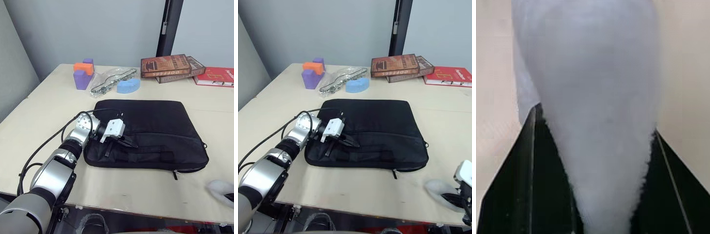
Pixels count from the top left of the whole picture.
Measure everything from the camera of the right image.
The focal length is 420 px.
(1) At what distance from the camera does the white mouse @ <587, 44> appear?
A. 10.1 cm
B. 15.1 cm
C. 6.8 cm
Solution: C
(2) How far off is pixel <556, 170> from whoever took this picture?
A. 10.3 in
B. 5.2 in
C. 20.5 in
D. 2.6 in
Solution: D
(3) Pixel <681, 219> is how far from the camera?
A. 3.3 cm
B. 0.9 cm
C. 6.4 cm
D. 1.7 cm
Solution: C
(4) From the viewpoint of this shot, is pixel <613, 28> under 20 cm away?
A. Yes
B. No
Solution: A
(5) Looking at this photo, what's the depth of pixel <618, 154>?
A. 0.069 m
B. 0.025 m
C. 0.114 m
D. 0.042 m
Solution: A
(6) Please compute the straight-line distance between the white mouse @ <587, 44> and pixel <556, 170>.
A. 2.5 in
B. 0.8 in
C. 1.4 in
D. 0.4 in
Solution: B
